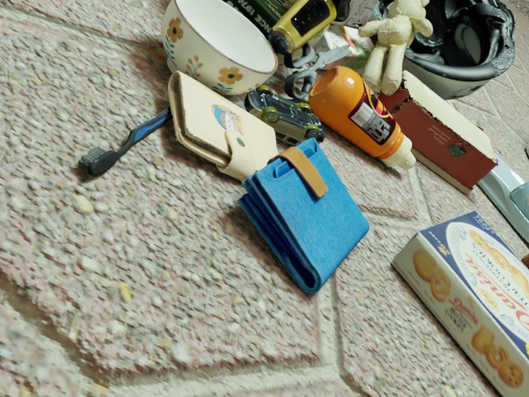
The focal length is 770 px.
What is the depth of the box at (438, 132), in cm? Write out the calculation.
Edge pixels: (383, 94), (484, 176)
Physical size ≈ 17.2 cm
Size in pixels = √((484 − 383)² + (176 − 94)²) = 130 px
Depth = focal length × physical size / size in pixels = 770 × 17.2 / 130 = 101.9 cm
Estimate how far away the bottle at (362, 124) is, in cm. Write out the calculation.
Edge pixels: (328, 69), (408, 169)
Physical size ≈ 14.6 cm
Size in pixels = √((408 − 328)² + (169 − 69)²) = 128 px
Depth = focal length × physical size / size in pixels = 770 × 14.6 / 128 = 87.8 cm
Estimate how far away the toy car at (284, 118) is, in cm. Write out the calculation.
Edge pixels: (244, 99), (325, 136)
Physical size ≈ 8.7 cm
Size in pixels = √((325 − 244)² + (136 − 99)²) = 89 px
Depth = focal length × physical size / size in pixels = 770 × 8.7 / 89 = 75.3 cm
